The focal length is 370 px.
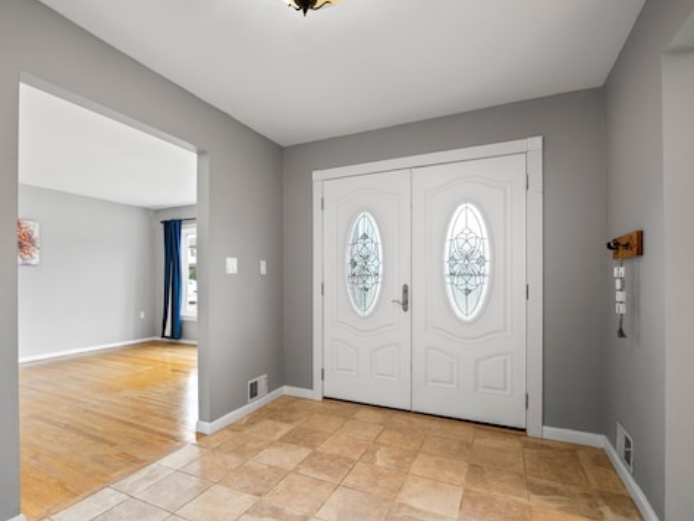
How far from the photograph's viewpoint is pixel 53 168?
4283 millimetres

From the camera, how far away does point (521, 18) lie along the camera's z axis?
2156 millimetres

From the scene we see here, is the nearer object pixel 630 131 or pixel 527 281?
pixel 630 131

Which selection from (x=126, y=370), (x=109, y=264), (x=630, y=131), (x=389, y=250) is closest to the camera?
(x=630, y=131)

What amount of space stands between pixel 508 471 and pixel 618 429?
73cm

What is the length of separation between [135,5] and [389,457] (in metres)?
3.02

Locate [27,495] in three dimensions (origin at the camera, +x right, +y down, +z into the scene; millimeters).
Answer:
(-1778, 1306, 1790)

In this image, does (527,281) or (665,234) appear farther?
(527,281)

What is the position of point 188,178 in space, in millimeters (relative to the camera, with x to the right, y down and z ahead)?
(-2213, -1127, 4956)

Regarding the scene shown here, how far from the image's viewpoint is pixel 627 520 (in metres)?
1.94

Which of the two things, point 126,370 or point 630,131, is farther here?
point 126,370

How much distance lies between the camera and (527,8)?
208 centimetres

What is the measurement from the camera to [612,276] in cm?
262

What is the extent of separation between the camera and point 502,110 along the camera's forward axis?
3.17 metres

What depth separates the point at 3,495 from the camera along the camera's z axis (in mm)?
1466

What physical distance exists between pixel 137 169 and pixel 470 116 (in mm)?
3871

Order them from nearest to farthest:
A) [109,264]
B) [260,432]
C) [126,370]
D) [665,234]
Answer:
[665,234]
[260,432]
[126,370]
[109,264]

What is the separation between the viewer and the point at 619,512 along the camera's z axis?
200 cm

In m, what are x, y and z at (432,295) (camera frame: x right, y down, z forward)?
(0.70, 0.31, 3.27)

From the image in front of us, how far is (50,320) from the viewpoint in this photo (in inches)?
205

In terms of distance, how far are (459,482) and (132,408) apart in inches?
111

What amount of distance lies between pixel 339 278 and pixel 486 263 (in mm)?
1278

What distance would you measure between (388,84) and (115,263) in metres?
5.90
